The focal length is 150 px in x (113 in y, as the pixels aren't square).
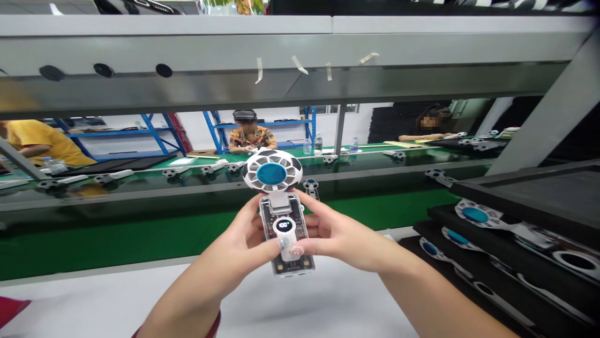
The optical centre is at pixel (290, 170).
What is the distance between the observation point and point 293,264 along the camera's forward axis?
0.515 feet

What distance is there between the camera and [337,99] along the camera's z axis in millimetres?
973

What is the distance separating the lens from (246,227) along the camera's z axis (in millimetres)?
149

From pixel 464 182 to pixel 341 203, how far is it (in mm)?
345

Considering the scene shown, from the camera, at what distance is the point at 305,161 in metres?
1.362

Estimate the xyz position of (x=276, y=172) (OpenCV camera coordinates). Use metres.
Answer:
(-0.013, 0.003, 0.141)

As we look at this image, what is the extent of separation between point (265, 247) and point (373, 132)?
179.09 inches

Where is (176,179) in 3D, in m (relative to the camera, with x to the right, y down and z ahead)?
(-0.712, 0.080, 0.917)

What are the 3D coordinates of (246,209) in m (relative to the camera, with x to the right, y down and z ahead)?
(-0.048, 0.058, 0.161)

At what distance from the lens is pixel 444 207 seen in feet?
0.830

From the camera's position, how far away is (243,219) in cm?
15.3

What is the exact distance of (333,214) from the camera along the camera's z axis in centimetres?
16.7

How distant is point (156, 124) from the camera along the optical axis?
324.1 centimetres

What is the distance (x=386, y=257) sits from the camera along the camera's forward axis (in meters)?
0.139
